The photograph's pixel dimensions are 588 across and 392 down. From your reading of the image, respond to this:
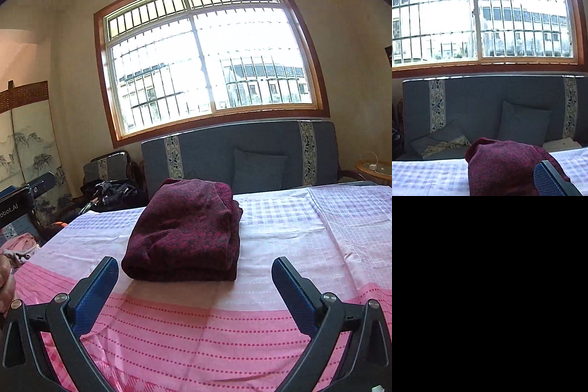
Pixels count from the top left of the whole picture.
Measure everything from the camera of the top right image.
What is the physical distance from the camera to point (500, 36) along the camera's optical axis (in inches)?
61.05

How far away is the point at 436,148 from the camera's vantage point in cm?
114.7

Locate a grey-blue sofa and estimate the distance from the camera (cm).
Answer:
(499, 100), 128.3 cm

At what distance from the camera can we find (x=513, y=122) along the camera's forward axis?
3.964ft

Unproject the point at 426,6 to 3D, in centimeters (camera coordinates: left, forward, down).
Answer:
(52.7, 148.2, -81.2)

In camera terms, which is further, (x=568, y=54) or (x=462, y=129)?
(x=568, y=54)

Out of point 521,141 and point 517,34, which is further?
point 517,34

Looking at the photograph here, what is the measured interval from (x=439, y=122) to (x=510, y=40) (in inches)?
34.60

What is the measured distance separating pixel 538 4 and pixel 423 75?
1.17m

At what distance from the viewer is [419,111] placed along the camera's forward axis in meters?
1.26

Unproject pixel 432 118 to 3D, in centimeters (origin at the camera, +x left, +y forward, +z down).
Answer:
(39.2, 126.6, 13.8)

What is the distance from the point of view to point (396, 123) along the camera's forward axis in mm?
1299

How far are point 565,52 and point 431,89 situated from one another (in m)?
1.19

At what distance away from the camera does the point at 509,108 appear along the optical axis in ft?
4.03

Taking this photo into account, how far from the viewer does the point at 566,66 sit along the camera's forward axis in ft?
4.79

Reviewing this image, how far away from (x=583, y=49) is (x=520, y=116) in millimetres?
842

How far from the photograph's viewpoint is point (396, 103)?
1.35 metres
